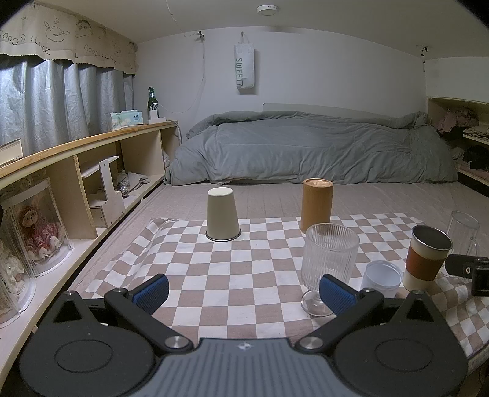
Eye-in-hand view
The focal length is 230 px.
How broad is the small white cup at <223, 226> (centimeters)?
6.6

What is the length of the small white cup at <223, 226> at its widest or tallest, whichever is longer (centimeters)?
12.1

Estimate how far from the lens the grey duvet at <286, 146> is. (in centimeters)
111.4

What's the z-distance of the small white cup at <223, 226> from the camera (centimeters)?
50.4

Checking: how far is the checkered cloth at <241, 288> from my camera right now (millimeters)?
369

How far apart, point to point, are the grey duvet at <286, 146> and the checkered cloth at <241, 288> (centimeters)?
92.3

